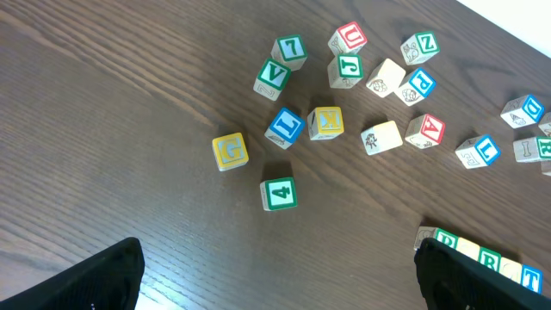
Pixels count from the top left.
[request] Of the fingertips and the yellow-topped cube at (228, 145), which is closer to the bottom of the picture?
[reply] The fingertips.
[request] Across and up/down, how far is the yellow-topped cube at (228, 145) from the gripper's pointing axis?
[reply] Left: 4.9 cm, down: 4.1 cm.
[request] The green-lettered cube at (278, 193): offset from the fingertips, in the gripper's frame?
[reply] Right: 0.1 cm, down: 8.5 cm, forward: 16.4 cm.
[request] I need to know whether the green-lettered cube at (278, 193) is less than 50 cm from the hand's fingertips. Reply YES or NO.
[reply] YES.
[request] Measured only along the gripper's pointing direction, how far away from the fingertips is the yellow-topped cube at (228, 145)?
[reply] 18.3 cm.
